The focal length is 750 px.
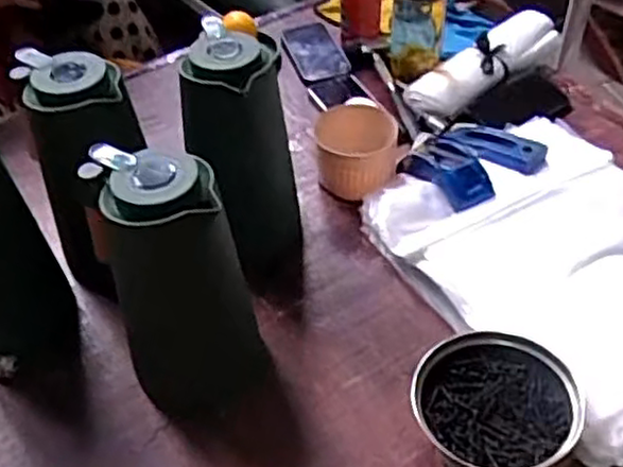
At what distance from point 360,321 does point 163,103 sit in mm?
496

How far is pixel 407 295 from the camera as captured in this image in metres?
0.85

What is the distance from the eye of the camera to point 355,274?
88.3 centimetres

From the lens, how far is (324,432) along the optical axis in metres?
0.74

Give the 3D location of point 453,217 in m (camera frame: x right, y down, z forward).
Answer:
(0.172, -0.020, 0.908)

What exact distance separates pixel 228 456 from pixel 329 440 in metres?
0.10

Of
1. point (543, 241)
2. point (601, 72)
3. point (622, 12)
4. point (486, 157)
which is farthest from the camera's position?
point (601, 72)

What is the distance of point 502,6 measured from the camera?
5.387 feet

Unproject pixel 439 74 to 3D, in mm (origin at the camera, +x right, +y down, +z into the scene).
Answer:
(189, -233, 1106)

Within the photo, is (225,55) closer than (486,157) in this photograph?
Yes

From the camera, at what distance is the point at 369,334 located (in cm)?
81.8

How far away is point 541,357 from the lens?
0.73m

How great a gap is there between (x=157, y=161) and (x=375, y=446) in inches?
13.29

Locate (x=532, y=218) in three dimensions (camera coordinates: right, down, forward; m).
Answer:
(0.260, -0.018, 0.885)

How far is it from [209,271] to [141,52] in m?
1.08

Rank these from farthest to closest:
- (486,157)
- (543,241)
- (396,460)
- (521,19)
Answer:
1. (521,19)
2. (486,157)
3. (543,241)
4. (396,460)

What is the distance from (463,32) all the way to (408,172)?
0.42m

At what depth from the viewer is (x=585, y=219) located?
884mm

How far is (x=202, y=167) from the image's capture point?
65.6cm

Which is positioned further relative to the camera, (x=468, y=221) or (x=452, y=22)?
(x=452, y=22)

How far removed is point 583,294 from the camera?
2.765ft

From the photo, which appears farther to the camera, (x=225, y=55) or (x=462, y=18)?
(x=462, y=18)

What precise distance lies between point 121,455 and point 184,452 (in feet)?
0.20
